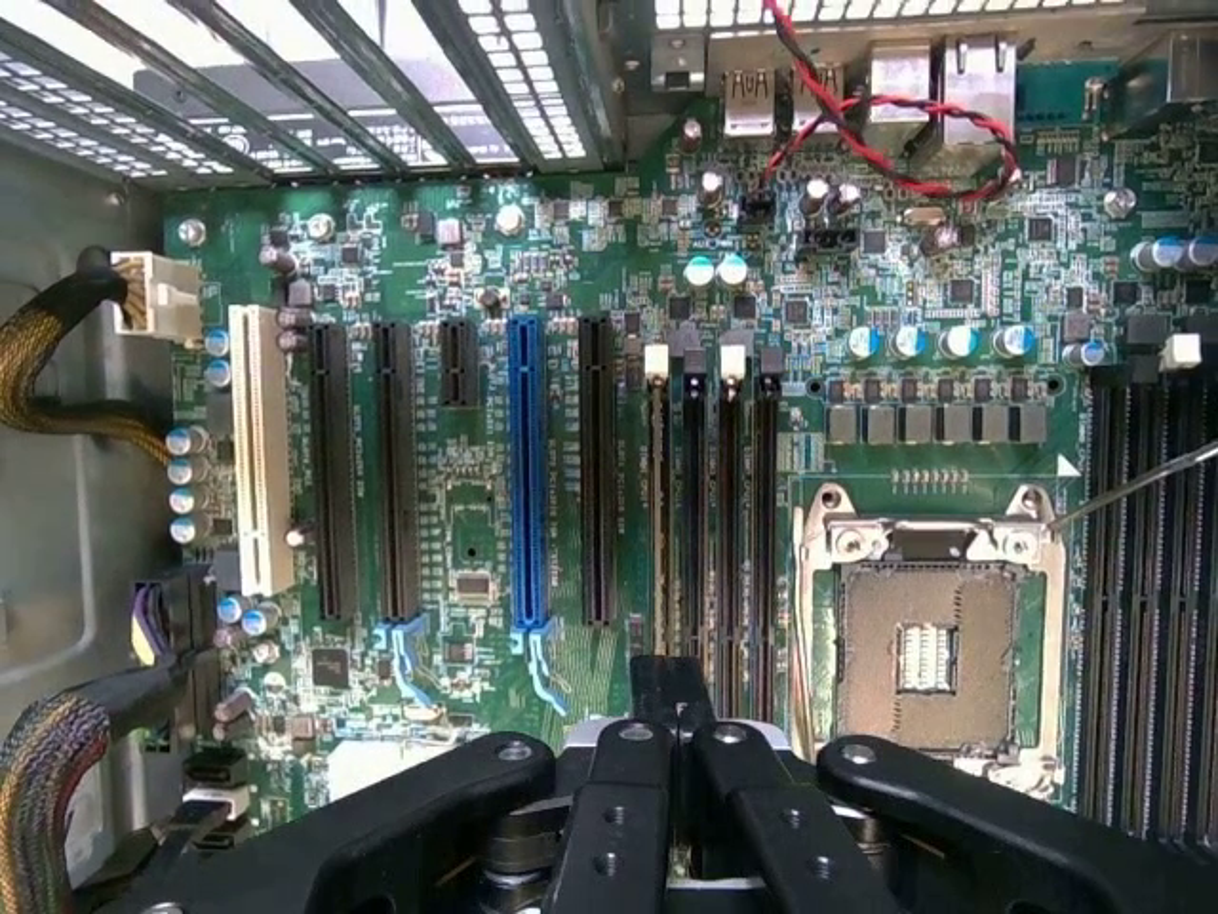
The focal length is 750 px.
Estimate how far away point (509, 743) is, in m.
0.106
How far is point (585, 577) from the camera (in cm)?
22.3
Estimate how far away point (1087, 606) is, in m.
0.213
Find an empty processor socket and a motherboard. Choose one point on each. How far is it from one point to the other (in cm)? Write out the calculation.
Empty processor socket: at (925, 657), depth ≈ 21.8 cm
Motherboard: at (476, 553), depth ≈ 23.1 cm
Gap in the image plane ≈ 13.7 cm
Depth gap = 23.1 - 21.8 = 1.3 cm
Total distance = √(gap in the image plane² + depth gap²) = √(13.7² + 1.3²) = 13.8 cm
